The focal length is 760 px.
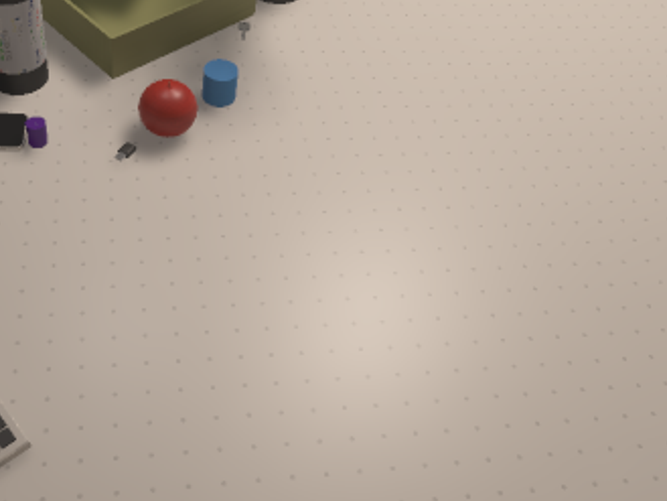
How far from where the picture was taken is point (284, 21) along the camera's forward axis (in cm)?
129.0

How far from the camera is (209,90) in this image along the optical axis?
3.612 feet

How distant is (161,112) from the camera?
1.01 m

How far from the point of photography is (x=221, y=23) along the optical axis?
1234mm

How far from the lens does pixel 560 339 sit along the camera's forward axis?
970mm

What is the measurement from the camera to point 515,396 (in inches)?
35.72
